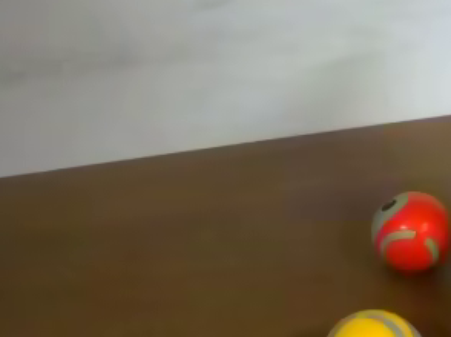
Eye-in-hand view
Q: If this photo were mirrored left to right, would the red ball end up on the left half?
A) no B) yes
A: B
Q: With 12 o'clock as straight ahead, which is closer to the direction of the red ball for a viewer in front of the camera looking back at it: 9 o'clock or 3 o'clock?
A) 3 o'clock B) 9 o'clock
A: B
